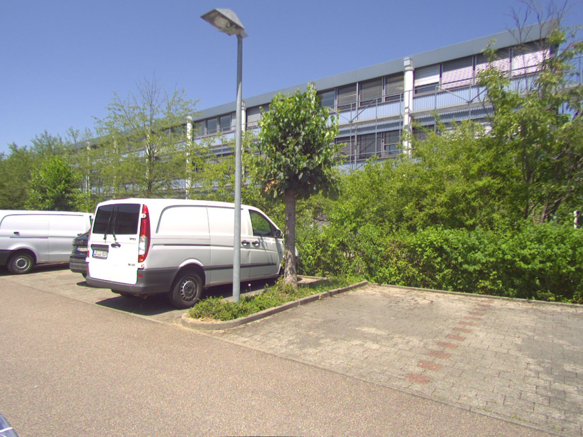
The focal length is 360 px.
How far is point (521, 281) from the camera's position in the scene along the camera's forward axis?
7.17 m

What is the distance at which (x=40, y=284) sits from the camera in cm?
855

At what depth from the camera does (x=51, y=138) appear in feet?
95.8

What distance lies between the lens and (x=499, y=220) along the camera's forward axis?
27.3 feet

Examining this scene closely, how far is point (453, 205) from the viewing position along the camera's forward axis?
28.3 ft

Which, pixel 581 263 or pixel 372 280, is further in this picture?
pixel 372 280

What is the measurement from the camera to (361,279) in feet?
28.7

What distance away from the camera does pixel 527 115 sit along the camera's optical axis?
720 centimetres

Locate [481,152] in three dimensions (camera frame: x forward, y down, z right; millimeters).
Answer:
(8930, -1509, 4461)

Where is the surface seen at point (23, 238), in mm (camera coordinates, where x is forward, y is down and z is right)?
(10192, 584, -7923)

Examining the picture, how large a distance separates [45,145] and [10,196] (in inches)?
230

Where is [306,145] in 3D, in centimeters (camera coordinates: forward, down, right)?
(678, -131, 28)

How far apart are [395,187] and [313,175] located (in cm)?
408

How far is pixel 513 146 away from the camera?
9.16m

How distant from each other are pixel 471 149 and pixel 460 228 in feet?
5.87

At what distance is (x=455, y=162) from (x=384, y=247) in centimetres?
315

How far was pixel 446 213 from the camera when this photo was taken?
8486 millimetres

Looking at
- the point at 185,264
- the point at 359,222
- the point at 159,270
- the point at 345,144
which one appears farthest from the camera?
the point at 359,222

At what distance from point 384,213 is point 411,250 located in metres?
2.35

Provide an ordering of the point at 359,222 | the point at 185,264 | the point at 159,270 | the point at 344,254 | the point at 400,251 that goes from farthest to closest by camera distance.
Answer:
1. the point at 359,222
2. the point at 344,254
3. the point at 400,251
4. the point at 185,264
5. the point at 159,270

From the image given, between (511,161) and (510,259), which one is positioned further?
(511,161)

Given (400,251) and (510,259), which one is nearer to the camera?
(510,259)

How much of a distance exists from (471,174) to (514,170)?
153cm
